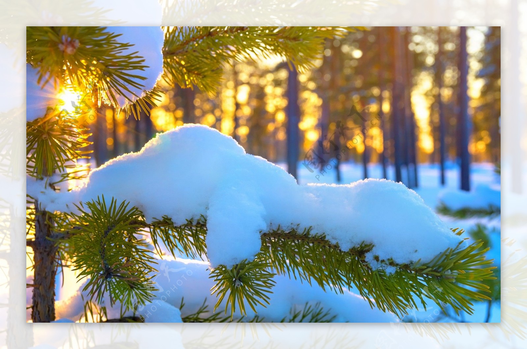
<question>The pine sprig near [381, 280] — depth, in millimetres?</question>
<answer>439 mm</answer>
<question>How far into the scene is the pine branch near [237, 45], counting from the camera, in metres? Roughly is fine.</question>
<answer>0.60 m</answer>
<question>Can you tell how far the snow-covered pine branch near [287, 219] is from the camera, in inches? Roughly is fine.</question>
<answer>18 in</answer>
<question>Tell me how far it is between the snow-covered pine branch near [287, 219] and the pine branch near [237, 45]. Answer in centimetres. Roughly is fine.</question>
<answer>27 cm</answer>
